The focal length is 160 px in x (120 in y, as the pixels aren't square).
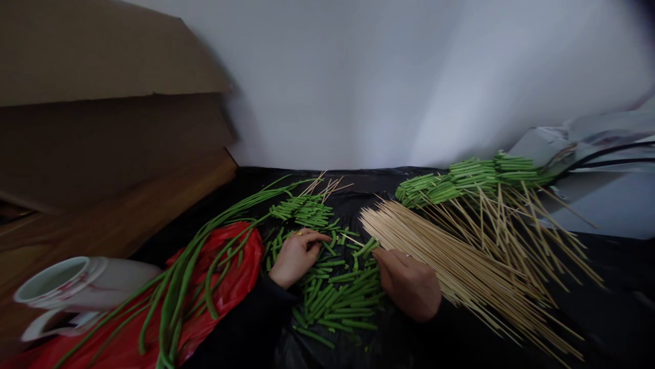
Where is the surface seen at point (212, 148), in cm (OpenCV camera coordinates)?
(-37.6, -15.7, 49.6)

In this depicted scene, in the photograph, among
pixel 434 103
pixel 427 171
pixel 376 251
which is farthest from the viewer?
pixel 427 171

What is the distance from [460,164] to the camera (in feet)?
1.140

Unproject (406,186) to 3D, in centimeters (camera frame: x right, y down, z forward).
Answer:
(19.2, 0.0, 41.9)

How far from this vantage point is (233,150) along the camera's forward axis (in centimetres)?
58.7

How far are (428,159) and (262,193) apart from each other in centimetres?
58.7

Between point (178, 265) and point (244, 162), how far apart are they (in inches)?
18.21

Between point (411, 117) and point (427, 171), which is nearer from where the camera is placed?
point (411, 117)

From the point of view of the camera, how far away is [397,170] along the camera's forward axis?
1.972ft

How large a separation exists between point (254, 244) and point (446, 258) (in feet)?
1.244

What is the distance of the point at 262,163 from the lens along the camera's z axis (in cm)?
62.2

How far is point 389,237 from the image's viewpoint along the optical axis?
36.0cm

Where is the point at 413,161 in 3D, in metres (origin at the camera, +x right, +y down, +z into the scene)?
(0.285, -0.121, 0.568)

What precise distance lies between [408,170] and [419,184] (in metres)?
0.213

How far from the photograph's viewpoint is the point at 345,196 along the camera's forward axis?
50.1 cm

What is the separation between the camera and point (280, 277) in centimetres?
23.9

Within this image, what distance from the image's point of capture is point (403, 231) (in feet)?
1.201

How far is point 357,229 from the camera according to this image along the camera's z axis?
0.390 m

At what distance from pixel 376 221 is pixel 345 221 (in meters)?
0.076

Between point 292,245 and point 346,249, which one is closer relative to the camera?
point 292,245

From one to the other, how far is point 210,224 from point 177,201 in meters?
0.119

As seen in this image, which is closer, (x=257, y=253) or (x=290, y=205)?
(x=257, y=253)

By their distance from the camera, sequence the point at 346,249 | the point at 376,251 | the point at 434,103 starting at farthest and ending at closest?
the point at 434,103
the point at 346,249
the point at 376,251
